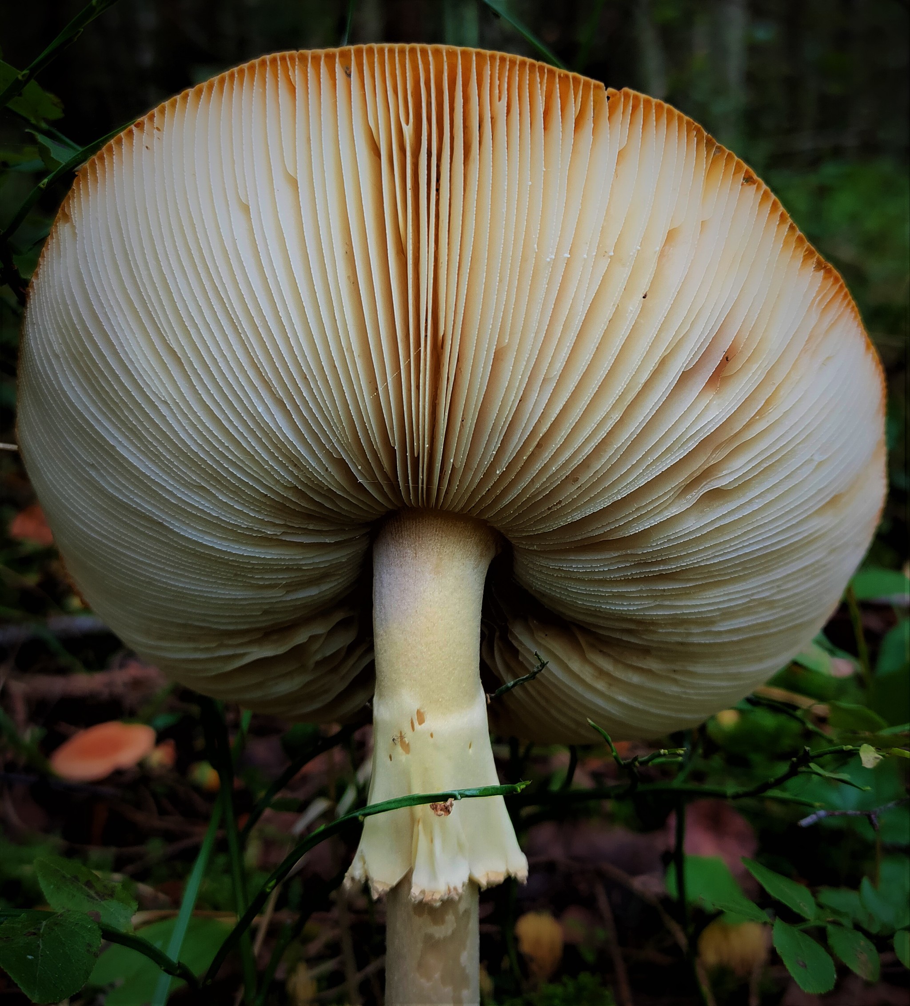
The camera sees the mushroom seen at [101, 750] at a depth of 21 cm.
A grasp on the large mushroom cap seen at [448, 384] requires a jaw opening of about 11 cm.
From the blade of grass seen at [329, 833] to the mushroom seen at [101, 750] it is 10 cm.
